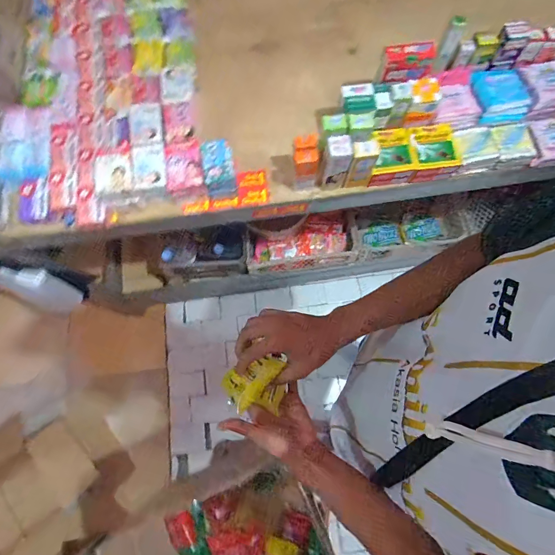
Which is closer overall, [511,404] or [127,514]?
[511,404]

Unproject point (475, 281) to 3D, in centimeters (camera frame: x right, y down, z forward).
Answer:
(18.3, 0.3, 32.3)

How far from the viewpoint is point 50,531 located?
129.2 centimetres

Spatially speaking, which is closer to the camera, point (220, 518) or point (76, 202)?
point (76, 202)

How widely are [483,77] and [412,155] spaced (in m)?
0.236

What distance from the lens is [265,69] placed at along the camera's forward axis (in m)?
0.821

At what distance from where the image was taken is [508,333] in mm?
265

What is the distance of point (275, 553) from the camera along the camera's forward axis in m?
0.793

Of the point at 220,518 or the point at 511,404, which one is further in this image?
the point at 220,518

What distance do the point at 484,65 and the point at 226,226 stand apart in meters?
0.864

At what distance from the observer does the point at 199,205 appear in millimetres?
700

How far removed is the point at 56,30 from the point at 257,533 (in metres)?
1.283

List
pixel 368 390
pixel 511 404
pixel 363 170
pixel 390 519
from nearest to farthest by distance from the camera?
pixel 511 404, pixel 390 519, pixel 368 390, pixel 363 170

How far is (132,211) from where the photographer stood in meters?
0.693

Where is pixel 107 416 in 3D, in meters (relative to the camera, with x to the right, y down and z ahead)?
(-0.667, 0.545, 1.376)

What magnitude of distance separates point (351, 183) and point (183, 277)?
823 millimetres

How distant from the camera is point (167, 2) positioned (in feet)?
2.688

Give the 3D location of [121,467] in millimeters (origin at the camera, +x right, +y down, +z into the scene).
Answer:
(-582, 711, 1310)

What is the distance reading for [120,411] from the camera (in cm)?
140.2

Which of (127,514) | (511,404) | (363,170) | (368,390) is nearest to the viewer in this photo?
(511,404)

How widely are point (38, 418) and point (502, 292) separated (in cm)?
154.0

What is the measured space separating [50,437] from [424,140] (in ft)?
5.073

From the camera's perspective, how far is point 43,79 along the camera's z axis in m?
0.746
